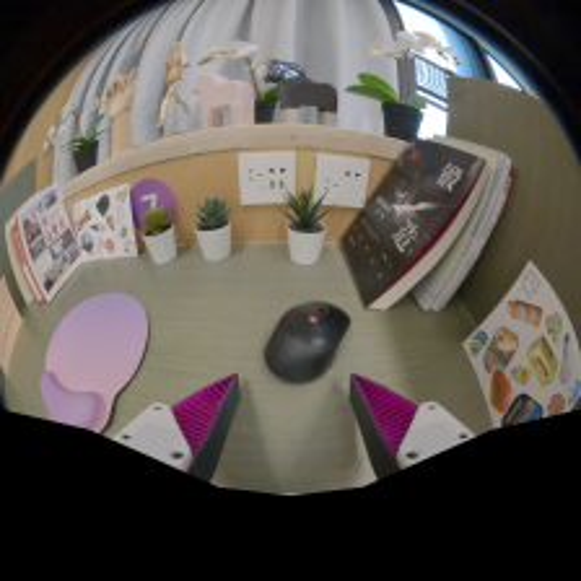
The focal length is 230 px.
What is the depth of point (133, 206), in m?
0.335
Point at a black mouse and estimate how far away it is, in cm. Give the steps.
Position in the image: (304, 341)
Opposite edges: (279, 327), (332, 354)
Apparent size = sqrt((332 - 279)**2 + (354 - 327)**2) = 59 px
Actual size ~ 5.5 cm
Distance from the camera = focal length * actual size / apparent size = 230 * 5.5 / 59 = 21.4 cm
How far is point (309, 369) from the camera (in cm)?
19.2
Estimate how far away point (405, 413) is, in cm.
9.1
